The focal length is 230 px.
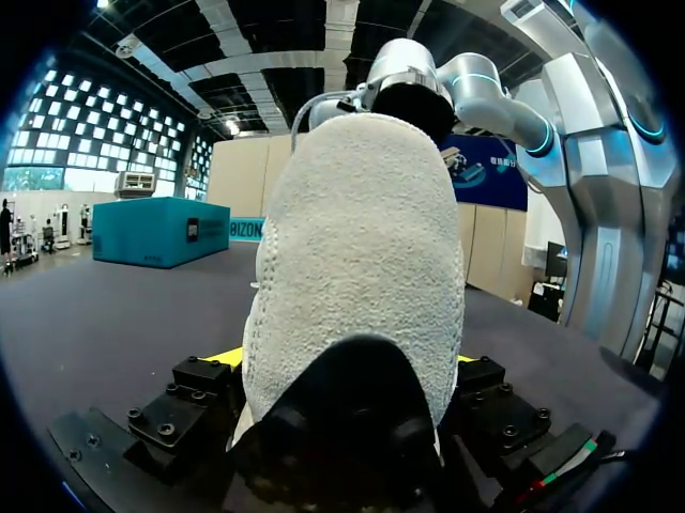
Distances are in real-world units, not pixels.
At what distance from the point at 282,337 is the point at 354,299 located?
0.02m

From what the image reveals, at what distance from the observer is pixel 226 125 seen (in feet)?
17.73

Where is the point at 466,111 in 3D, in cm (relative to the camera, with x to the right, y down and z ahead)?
(25.5, -30.6, 33.3)

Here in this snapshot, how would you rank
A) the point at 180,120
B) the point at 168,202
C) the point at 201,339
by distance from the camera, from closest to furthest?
the point at 201,339 < the point at 168,202 < the point at 180,120

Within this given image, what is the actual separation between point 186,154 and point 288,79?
149.94 inches

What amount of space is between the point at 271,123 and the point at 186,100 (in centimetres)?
279.5

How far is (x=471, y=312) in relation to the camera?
0.902 feet

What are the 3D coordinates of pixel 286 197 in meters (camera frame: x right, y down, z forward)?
(-0.016, -0.019, 0.062)

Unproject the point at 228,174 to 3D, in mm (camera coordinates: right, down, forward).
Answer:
(-1328, -1030, 2300)

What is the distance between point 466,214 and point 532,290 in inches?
45.65

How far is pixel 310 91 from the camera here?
4.54 metres

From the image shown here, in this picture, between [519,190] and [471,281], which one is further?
[471,281]

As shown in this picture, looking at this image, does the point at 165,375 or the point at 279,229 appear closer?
the point at 279,229

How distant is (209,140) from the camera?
5674 millimetres

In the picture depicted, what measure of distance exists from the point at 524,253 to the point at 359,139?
3134 mm

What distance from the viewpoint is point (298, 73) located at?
381.0 cm

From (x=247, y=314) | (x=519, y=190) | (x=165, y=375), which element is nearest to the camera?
(x=165, y=375)

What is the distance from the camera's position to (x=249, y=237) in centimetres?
156.4

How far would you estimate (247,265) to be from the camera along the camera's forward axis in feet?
1.52

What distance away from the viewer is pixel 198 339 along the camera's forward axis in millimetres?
153

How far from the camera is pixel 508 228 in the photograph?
2.13 meters

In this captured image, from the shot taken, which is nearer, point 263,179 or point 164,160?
point 263,179

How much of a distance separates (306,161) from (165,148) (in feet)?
24.50
